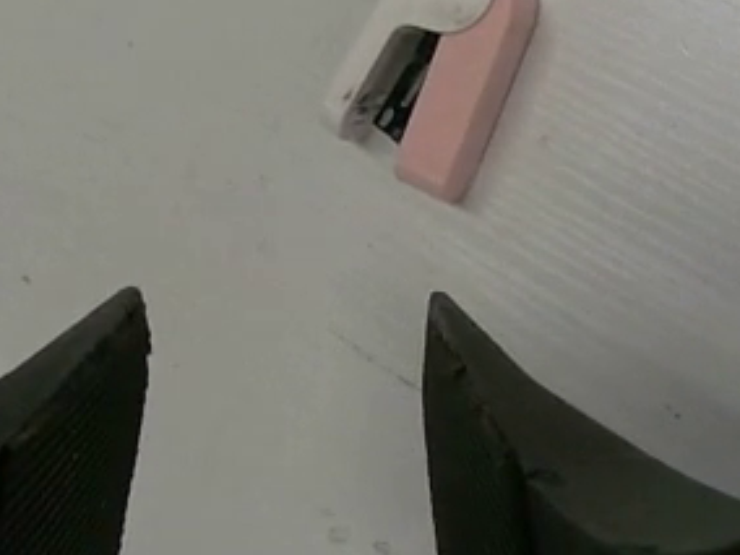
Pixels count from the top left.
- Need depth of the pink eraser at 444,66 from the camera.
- Maybe 25.5 centimeters.
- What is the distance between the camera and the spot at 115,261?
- Depth: 34.2 centimeters.
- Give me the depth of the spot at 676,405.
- I'd say 26.8 centimeters.
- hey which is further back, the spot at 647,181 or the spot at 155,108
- the spot at 155,108
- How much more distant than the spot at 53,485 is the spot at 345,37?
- The spot at 345,37 is 19.4 centimeters farther back.
